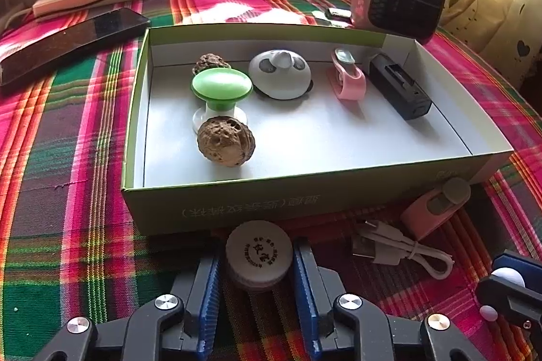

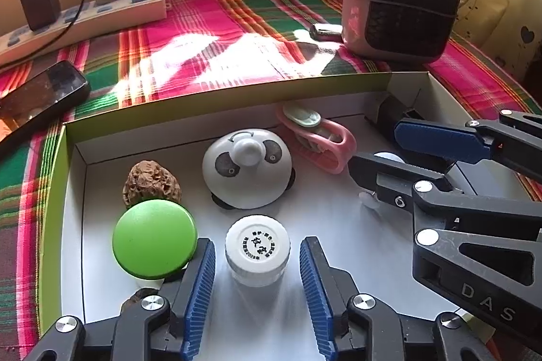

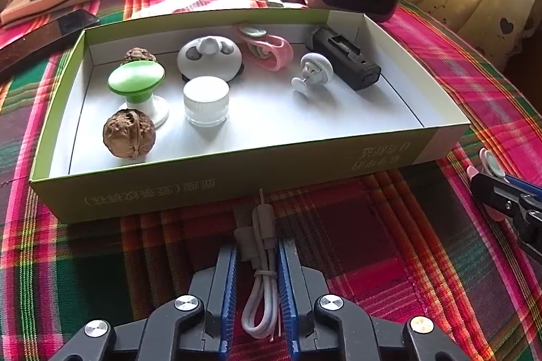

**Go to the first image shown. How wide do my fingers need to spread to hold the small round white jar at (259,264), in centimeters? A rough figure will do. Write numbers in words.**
three centimetres

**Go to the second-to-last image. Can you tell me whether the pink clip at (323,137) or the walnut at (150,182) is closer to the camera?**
the walnut

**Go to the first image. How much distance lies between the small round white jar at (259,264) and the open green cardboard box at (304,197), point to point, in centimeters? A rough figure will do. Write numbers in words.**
four centimetres

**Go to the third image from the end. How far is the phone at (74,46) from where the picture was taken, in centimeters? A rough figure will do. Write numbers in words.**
twenty-two centimetres

